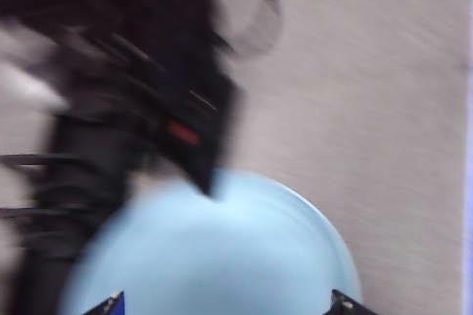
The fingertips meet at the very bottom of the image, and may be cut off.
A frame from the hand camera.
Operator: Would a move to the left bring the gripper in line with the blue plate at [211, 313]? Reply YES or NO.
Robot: YES
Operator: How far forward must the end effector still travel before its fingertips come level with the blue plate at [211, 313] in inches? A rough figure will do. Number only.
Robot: 7
